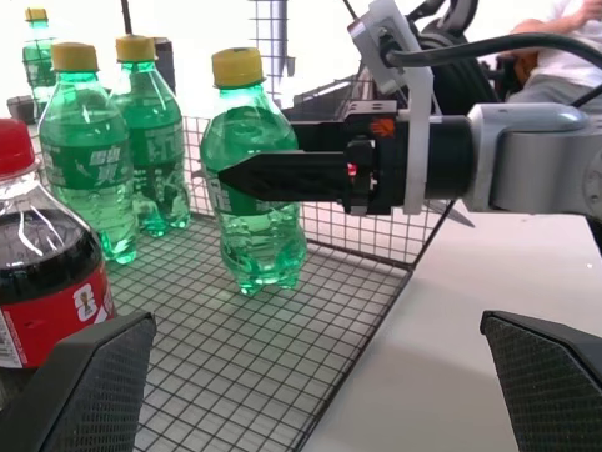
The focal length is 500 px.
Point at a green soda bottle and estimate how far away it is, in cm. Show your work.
Position in the image: (144, 98)
Endpoints: (130, 35), (171, 227)
Size in the image = sqrt((171 - 130)**2 + (227 - 35)**2) = 196 px
Real size ~ 15.5 cm
Distance from the camera = focal length * real size / size in the image = 500 * 15.5 / 196 = 39.5 cm
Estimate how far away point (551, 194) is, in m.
0.25
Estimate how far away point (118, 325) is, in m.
0.09
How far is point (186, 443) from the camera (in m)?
0.25
